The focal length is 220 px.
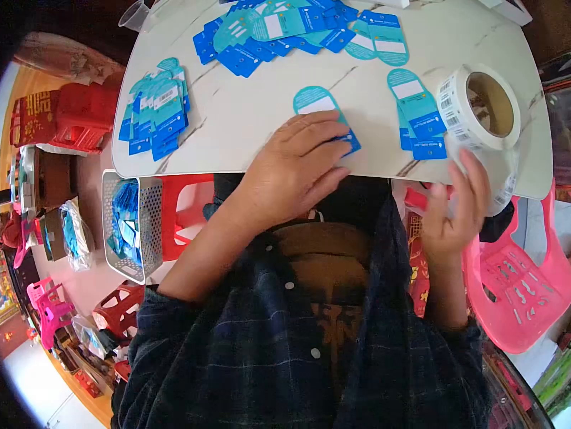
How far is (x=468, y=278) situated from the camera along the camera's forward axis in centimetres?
42.1

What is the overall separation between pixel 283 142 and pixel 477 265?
588 millimetres

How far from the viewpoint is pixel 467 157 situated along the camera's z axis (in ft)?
0.53

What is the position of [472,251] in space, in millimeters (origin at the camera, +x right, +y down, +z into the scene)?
(468, 92, 399)

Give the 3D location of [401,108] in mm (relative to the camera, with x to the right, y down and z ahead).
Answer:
(131, -125, 208)

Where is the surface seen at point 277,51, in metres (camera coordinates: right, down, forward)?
(-0.016, -0.203, 0.220)

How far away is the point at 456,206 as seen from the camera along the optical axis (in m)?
0.17

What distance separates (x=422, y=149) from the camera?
0.21m

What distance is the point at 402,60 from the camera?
195 millimetres

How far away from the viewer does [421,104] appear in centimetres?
20.2

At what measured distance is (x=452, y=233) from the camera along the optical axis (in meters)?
0.18

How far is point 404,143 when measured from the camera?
214mm

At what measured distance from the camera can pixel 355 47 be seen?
204 mm
